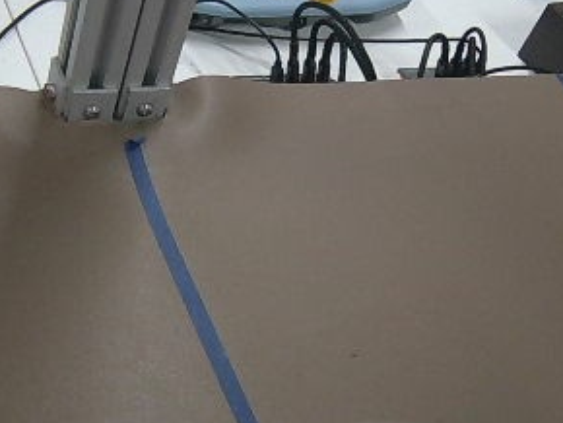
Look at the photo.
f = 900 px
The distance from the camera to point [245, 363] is 45.6 cm.
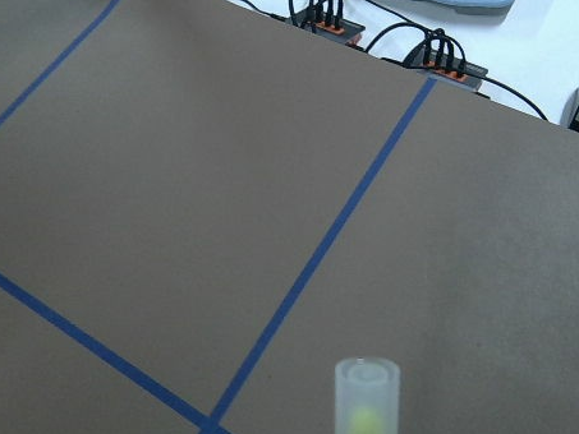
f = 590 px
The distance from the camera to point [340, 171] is 57.6 cm.
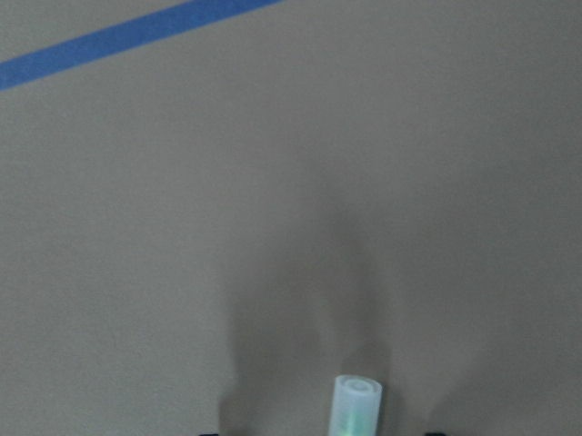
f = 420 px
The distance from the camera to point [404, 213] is 15.1 cm.
